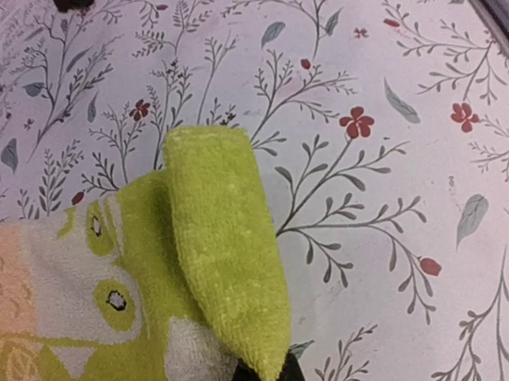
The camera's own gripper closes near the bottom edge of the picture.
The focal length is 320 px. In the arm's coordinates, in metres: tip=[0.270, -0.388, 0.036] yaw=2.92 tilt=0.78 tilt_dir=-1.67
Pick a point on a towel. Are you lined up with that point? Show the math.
Towel: at (122, 305)
Going straight down, the gripper lands at: (268, 366)
Offset right in the picture ≈ -0.067 m
Offset up in the picture ≈ 0.018 m
Picture right, in the arm's axes = (cos(yaw), sin(yaw)) = (cos(2.92), sin(2.92)) = (-0.976, 0.220)
Picture up, in the arm's axes = (-sin(yaw), cos(yaw)) = (-0.220, -0.976)
Move = offset right · picture right + offset up · picture up = -0.067 · (-0.976, 0.220) + 0.018 · (-0.220, -0.976) = (0.061, -0.032) m
New position = tip + move = (0.270, -0.388) + (0.061, -0.032) = (0.331, -0.420) m
Length of the move = √(0.061² + (-0.032)²) = 0.069 m
Lined up (within 0.02 m)? 0.069 ≥ 0.02, so no
